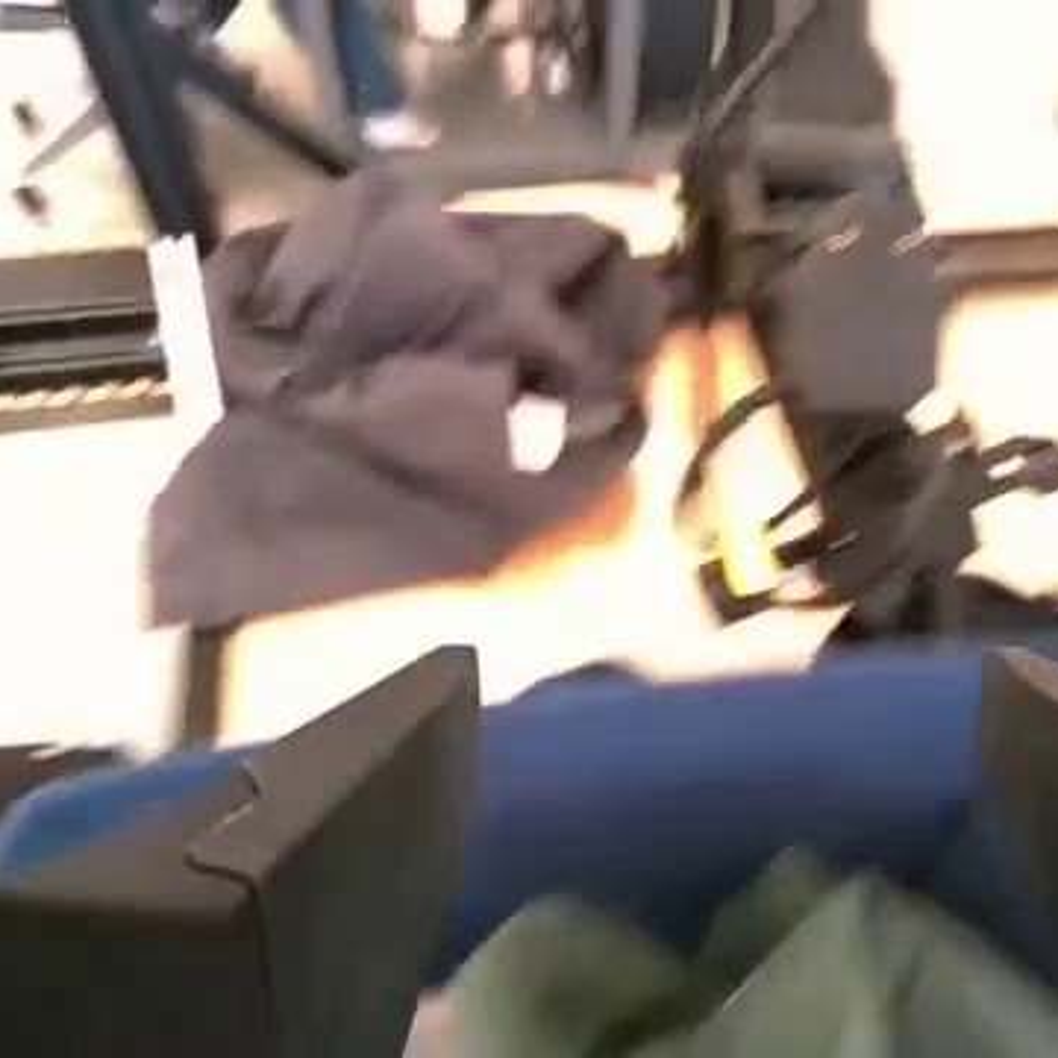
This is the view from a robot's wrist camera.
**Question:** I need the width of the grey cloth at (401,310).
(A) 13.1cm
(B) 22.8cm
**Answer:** (B)

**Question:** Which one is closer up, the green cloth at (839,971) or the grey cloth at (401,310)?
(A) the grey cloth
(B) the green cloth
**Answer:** (B)

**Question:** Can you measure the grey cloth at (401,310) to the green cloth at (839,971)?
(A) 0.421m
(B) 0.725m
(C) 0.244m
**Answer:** (A)

